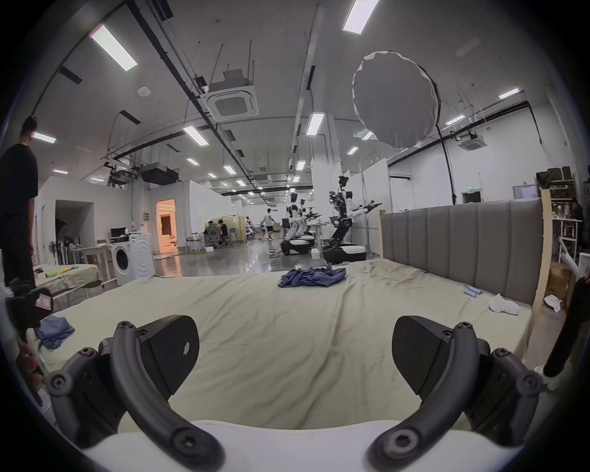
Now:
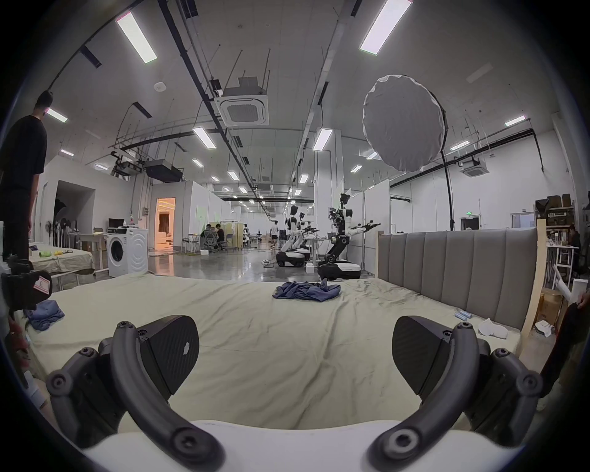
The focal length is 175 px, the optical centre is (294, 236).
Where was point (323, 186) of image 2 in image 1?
[321, 170]
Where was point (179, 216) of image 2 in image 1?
[180, 216]
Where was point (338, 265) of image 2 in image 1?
[343, 248]
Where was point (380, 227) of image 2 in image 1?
[382, 206]
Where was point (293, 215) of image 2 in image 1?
[293, 202]
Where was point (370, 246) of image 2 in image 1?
[373, 227]
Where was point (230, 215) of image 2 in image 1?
[231, 209]
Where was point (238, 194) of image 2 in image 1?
[237, 187]
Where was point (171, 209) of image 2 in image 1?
[171, 211]
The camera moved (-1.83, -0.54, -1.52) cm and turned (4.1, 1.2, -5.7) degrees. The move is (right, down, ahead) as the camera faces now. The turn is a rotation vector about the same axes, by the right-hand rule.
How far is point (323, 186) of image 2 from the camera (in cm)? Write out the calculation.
Same point in image 1: (321, 170)
Lens distortion: small
Without the rotation = (321, 170) rotated by (-4.1, -1.2, 5.7) degrees = (322, 187)
Parallax in x = 322 - 323 = -1 px, too small to triangulate
Depth by eye ≈ 662.0 cm
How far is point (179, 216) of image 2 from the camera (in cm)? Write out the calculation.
Same point in image 1: (180, 216)
Lens distortion: too large to triangulate
Depth by eye ≈ 662.9 cm
